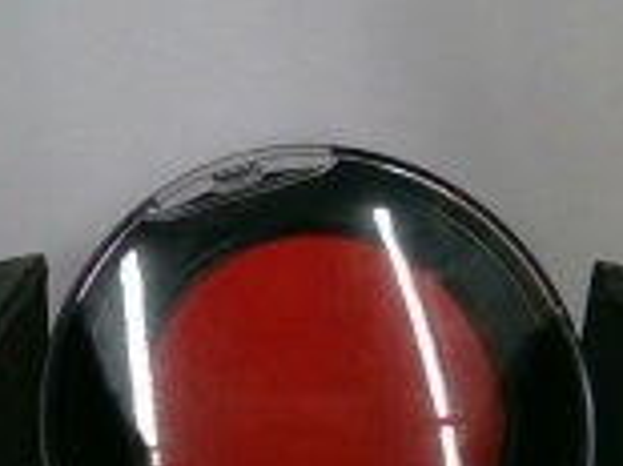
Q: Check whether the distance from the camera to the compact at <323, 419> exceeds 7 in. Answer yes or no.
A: No.
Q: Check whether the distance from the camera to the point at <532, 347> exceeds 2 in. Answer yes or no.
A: Yes.
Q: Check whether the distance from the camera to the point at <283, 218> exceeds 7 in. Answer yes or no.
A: No.
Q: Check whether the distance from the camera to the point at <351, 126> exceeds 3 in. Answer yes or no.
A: Yes.
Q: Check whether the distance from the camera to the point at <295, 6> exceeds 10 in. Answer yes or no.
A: No.
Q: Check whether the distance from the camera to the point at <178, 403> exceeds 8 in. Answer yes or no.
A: No.
